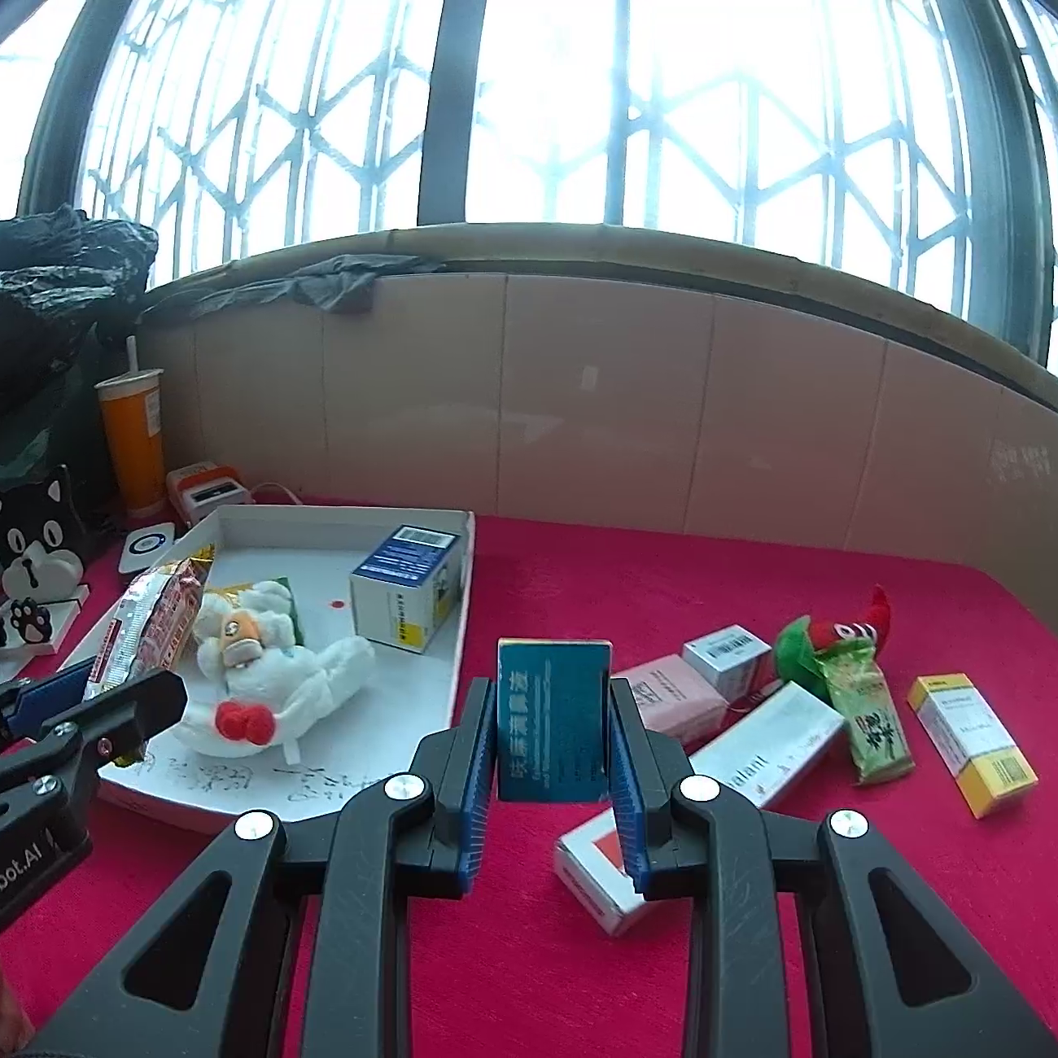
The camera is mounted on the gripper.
In a left-to-right scan of the image, is the small white box near (727, 656) met before or after the midpoint?
Answer:
after
Would panning the wrist camera slightly right bring the green plush nearer the image centre?
Answer:
yes
If you covered the left half of this photo with your hand, would most of the green plush still be visible?
Answer:
yes
If I pad the canvas so the green packet near (873, 725) ends up centred, which side needs the extra padding, left or right?
Answer:
right
